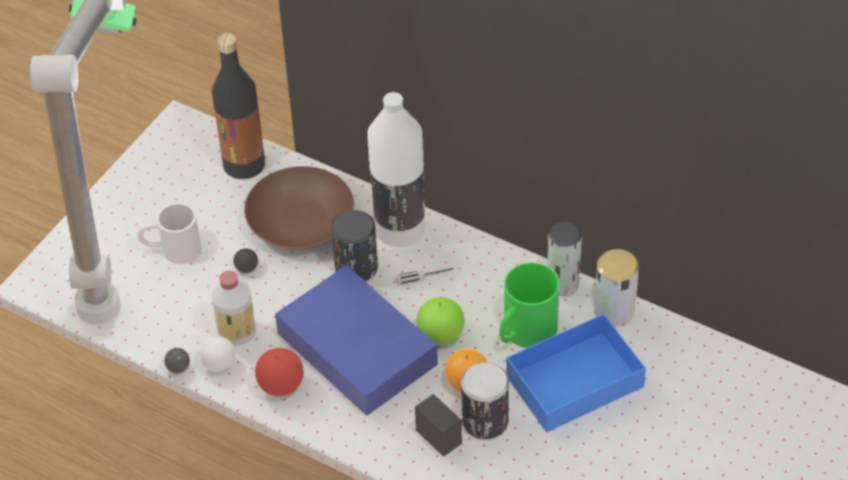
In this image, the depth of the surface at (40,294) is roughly 3.37 m.
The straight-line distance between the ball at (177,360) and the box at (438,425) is 0.45 m.
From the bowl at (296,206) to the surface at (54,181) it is 1.34 m.
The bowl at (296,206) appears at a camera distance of 3.48 m.
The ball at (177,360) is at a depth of 3.22 m.
